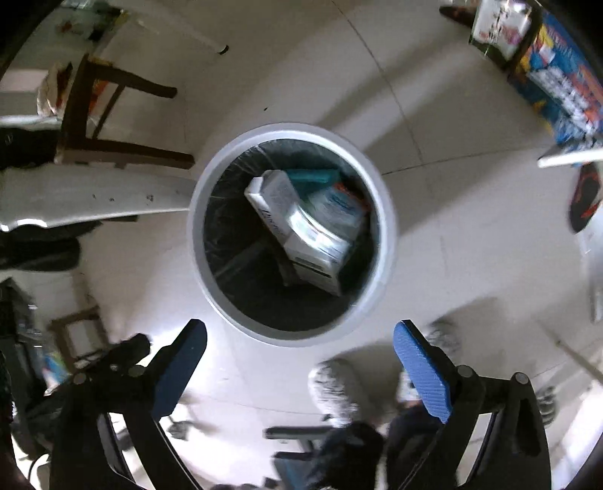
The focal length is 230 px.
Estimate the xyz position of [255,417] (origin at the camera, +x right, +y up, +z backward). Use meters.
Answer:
(-0.164, -0.549, -0.647)

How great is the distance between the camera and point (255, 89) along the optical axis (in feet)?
1.510

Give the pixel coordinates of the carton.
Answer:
(275, 199)

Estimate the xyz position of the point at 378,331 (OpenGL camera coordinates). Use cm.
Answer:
(13.6, -13.5, -39.5)

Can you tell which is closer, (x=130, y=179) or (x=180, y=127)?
(x=130, y=179)

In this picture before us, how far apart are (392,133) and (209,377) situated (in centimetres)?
83.5

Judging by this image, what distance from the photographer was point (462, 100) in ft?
1.028

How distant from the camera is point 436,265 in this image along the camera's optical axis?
0.364m

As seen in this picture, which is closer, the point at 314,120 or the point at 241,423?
the point at 314,120

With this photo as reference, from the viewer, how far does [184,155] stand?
22.80 inches

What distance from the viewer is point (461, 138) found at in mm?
327

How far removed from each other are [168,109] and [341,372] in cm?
99.3

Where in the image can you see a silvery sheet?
[320, 235]

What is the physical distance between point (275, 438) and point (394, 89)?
3.395 feet

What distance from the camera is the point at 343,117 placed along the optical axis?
38.8cm

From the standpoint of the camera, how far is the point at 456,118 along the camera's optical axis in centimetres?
32.5

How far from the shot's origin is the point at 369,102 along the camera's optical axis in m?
0.371

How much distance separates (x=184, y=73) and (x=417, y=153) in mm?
866

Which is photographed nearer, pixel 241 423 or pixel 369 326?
pixel 369 326
